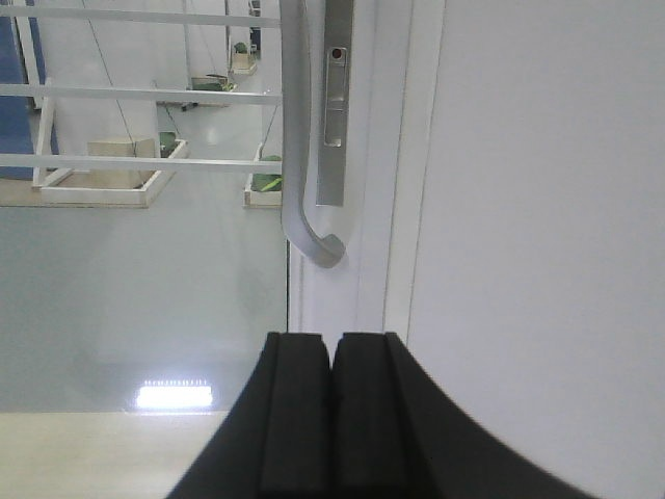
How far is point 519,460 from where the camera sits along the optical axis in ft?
0.253

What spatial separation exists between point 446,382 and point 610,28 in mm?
419

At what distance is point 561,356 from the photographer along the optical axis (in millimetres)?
626

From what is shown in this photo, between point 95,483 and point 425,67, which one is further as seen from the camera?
point 95,483

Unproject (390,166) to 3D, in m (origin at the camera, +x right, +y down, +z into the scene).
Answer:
(0.057, -0.067, 0.521)

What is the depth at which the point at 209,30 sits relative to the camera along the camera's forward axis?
0.526 m

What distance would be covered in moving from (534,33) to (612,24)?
7.5 cm

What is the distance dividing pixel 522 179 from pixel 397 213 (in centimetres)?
13.3

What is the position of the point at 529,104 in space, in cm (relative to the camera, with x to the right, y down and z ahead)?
(19.2, -12.7, 50.9)

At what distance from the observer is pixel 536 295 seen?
0.593 m

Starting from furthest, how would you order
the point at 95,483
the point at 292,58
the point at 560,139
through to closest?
the point at 95,483, the point at 560,139, the point at 292,58

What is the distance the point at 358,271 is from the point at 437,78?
0.214m

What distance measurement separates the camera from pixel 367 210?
53.8 cm

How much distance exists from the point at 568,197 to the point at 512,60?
6.28 inches

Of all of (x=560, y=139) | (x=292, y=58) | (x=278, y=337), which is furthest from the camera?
(x=560, y=139)

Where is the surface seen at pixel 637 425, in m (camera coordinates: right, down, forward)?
(0.383, 0.243, 0.656)

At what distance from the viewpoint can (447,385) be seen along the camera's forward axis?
0.630 metres

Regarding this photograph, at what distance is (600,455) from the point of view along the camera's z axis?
2.269 ft

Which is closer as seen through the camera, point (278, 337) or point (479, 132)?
point (278, 337)

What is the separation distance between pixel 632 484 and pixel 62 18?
884 mm

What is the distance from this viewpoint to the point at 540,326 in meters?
0.609

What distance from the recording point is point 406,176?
529mm

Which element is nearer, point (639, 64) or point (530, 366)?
point (639, 64)
